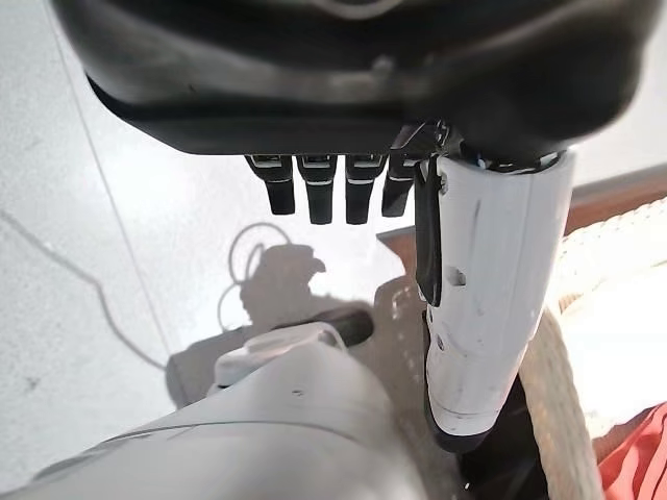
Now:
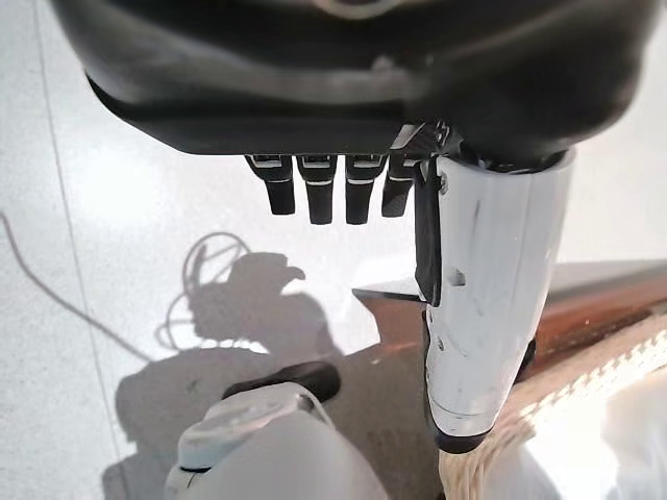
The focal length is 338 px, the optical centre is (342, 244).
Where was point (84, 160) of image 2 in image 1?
[113, 138]
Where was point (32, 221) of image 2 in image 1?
[77, 198]
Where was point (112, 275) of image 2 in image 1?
[153, 239]
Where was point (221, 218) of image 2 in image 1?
[243, 177]
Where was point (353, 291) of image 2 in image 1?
[378, 235]
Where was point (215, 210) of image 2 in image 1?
[236, 171]
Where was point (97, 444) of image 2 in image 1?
[162, 387]
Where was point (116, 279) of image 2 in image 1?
[157, 243]
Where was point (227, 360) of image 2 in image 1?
[266, 307]
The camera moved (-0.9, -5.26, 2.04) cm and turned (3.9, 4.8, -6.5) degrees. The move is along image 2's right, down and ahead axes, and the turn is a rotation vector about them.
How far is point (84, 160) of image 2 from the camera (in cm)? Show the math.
Match in image 1: (113, 138)
Lens distortion: small
Corrected for the turn = (113, 138) rotated by (-3.9, -4.8, 6.5) degrees = (88, 129)
Shift in y = 129 - 160 = -31 px
Pixels from centre = 129 - 244 = -115 px
Depth = (focal length · move down - pixels from centre · move ahead) / shift = (338 · (-5.26) - (-115) · 2.04) / (-31) = (-1777.88 - (-234.6)) / (-31) = -1543.28 / (-31) = 49.8 cm
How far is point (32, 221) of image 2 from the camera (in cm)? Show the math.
Match in image 1: (77, 198)
Lens distortion: small
Corrected for the turn = (77, 198) rotated by (-3.9, -4.8, 6.5) degrees = (37, 186)
Shift in y = 186 - 221 = -35 px
Pixels from centre = 186 - 244 = -58 px
Depth = (focal length · move down - pixels from centre · move ahead) / shift = (338 · (-5.26) - (-58) · 2.04) / (-35) = (-1777.88 - (-118.32)) / (-35) = -1659.56 / (-35) = 47.4 cm
